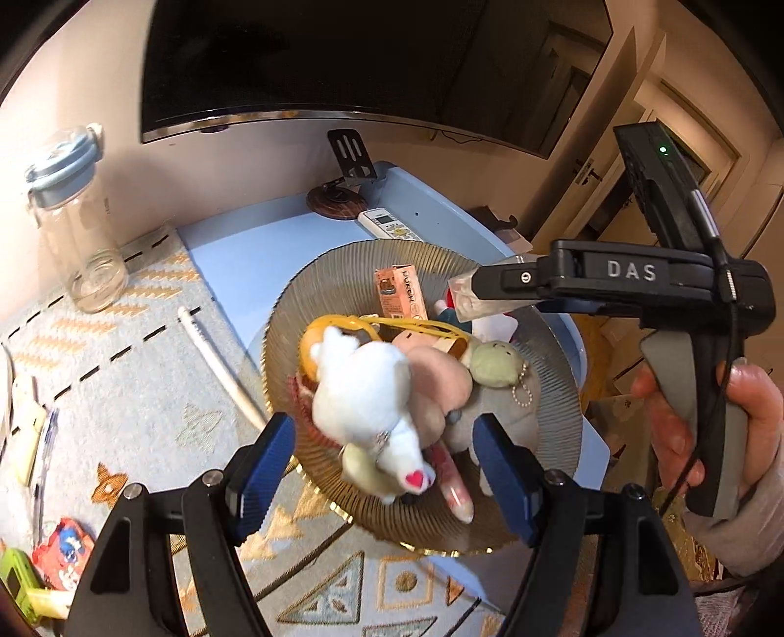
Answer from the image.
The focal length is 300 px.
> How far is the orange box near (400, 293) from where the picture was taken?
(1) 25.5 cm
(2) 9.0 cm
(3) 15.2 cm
1
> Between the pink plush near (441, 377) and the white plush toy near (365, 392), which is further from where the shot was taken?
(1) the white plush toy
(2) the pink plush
2
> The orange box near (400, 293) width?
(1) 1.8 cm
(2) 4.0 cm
2
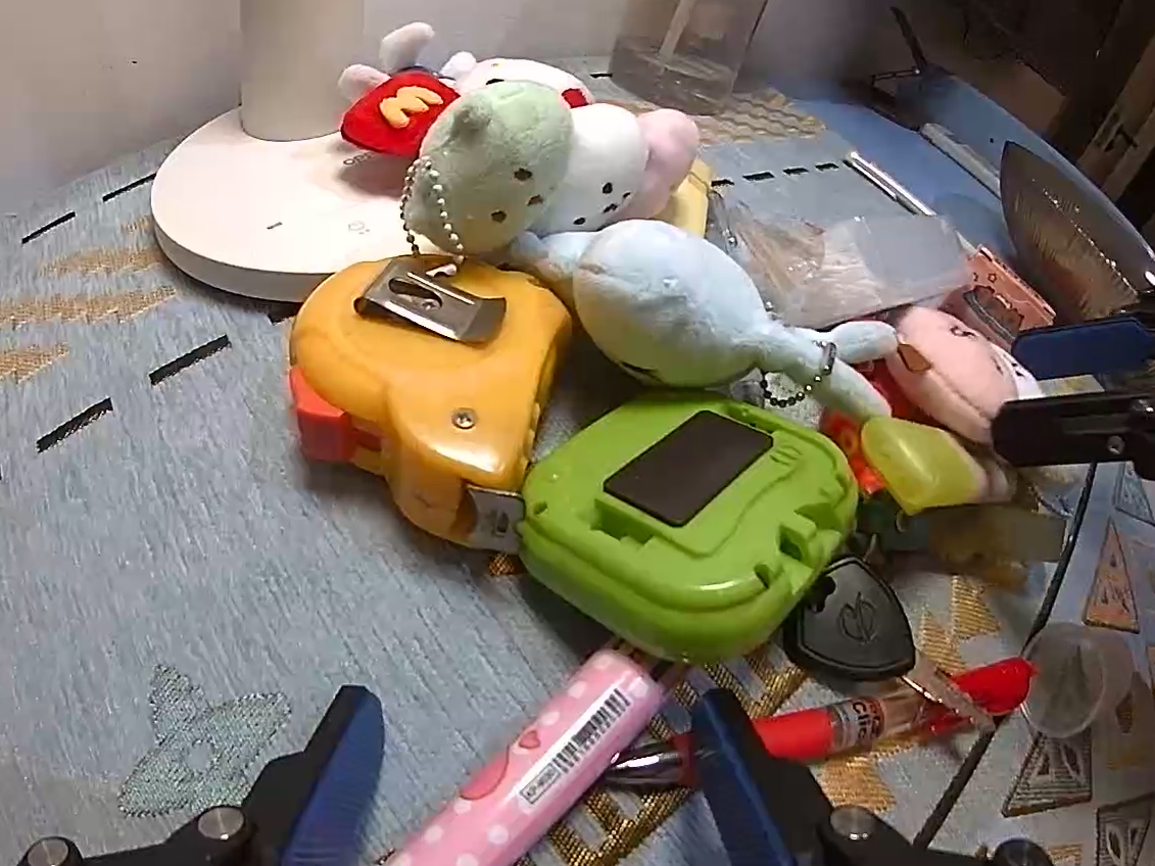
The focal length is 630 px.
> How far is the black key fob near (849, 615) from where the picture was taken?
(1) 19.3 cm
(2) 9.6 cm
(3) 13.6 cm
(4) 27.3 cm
3
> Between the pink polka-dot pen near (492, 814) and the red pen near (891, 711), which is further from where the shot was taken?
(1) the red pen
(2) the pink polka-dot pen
1
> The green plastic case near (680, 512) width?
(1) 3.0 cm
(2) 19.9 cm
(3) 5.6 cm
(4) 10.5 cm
3
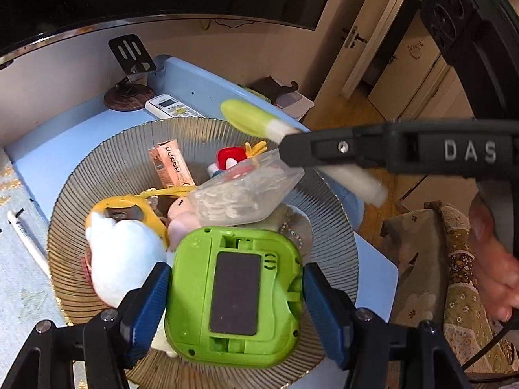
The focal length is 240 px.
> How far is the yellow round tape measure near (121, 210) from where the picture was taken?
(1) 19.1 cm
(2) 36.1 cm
1
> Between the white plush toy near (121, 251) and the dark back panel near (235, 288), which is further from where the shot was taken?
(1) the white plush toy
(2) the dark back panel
1
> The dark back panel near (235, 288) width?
2.0 cm
